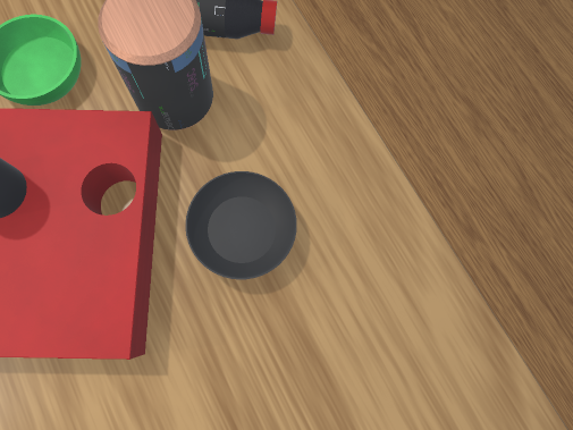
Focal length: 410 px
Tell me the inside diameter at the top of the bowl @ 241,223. 9.0 cm
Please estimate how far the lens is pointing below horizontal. 75°
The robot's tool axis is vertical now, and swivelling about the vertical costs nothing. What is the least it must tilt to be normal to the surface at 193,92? 90°
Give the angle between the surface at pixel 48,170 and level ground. 0°
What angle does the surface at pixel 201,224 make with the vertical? 43°
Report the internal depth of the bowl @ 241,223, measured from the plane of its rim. 2.2 cm
